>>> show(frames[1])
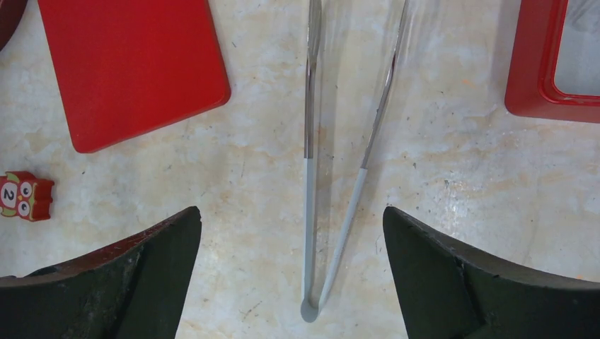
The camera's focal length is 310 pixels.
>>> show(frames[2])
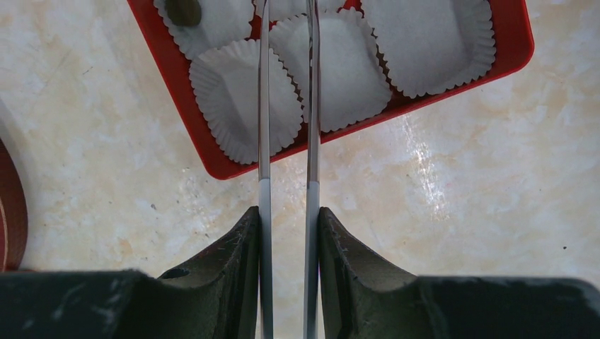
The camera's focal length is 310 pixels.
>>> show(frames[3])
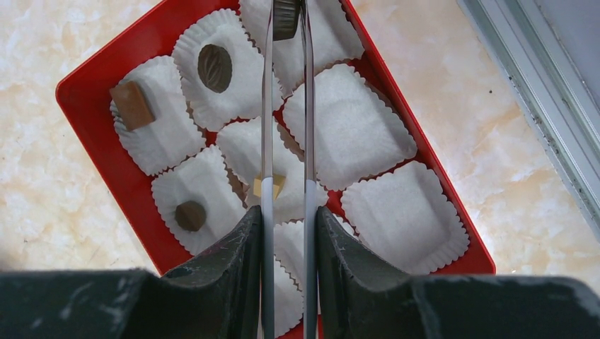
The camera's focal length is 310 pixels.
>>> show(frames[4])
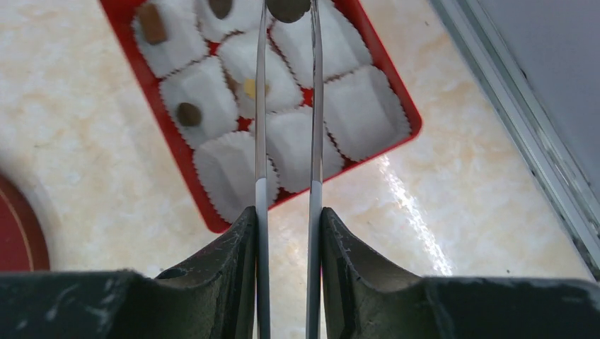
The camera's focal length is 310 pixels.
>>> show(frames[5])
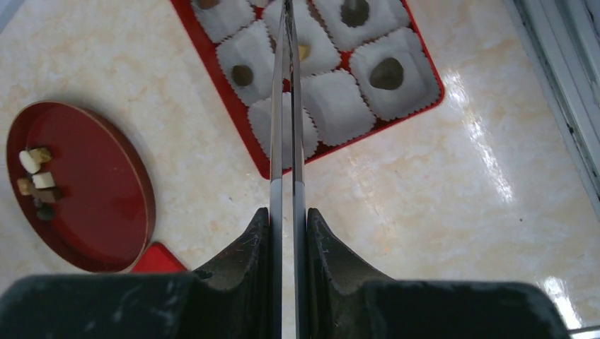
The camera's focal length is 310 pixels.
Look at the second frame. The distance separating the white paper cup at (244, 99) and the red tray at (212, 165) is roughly 6.6 centimeters.
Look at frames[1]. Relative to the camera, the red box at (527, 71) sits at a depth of 21.1 centimeters.
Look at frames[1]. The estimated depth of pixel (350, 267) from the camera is 28.1 centimeters.
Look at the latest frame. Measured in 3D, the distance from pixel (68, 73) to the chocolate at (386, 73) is 46.7 centimeters.
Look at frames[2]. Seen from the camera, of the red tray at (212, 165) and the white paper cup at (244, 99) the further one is the white paper cup.
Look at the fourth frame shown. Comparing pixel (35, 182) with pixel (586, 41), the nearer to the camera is pixel (586, 41).
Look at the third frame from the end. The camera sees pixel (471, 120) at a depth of 22.5 centimeters.
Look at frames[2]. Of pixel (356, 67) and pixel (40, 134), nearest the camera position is pixel (356, 67).
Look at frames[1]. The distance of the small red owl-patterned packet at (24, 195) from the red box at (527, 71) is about 51.2 centimeters.
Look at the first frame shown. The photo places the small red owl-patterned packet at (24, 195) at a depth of 35.4 centimeters.
